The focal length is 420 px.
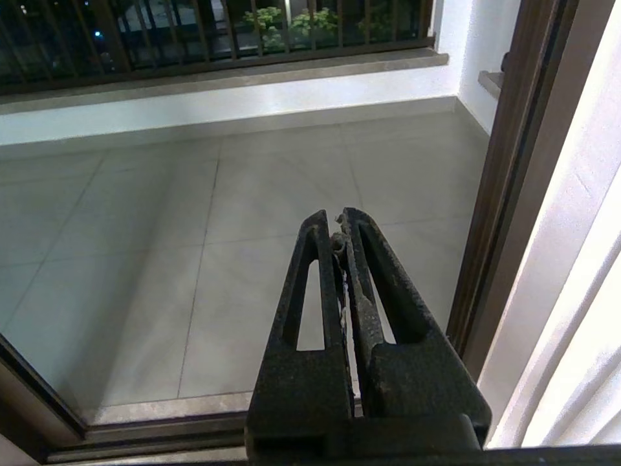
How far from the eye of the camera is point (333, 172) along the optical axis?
160.8cm

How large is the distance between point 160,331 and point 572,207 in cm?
105.0

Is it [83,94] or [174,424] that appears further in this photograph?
[83,94]

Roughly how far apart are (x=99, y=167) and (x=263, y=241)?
0.892m

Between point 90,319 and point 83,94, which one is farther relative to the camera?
point 83,94

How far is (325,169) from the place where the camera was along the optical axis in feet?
5.330

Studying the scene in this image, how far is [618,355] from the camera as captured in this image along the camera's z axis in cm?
44.3

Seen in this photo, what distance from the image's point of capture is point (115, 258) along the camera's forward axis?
136.8 cm

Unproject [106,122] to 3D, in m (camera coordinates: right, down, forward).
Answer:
(-1.003, -0.546, 2.021)

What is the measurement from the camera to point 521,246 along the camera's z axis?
0.524 meters

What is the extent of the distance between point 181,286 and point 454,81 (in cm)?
153.5

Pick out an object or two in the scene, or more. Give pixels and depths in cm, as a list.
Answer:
- white wall [565,220]: 45.0 cm

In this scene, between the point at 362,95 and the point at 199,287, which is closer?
the point at 199,287

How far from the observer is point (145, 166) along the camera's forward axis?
5.650 feet

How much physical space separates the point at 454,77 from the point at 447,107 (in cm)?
13.9

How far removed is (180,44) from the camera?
2.046 m

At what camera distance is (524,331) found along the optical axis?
1.874ft

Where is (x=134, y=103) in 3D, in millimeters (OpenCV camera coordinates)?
(-832, -613, 1946)
